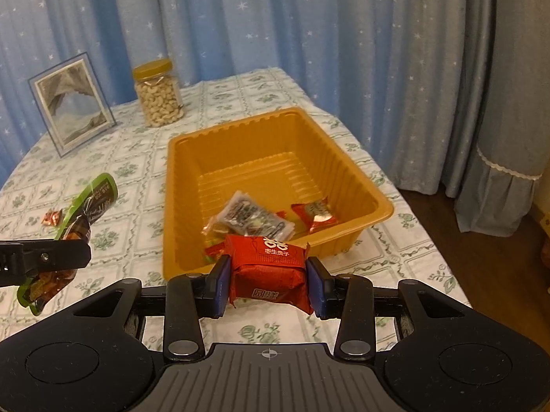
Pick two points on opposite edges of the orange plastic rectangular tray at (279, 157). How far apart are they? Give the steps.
Real span: about 21.4 cm
Edge pixels: (165, 203), (364, 174)
Span in pixels = sqrt((364 - 165)^2 + (203 - 174)^2) = 201 px
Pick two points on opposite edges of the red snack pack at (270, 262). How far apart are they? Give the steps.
Real span: about 2.9 cm
Edge pixels: (265, 300), (274, 240)
Span in pixels = sqrt((274 - 265)^2 + (300 - 240)^2) = 61 px
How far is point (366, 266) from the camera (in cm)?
28.0
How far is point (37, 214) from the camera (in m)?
0.429
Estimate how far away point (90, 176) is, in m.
0.497
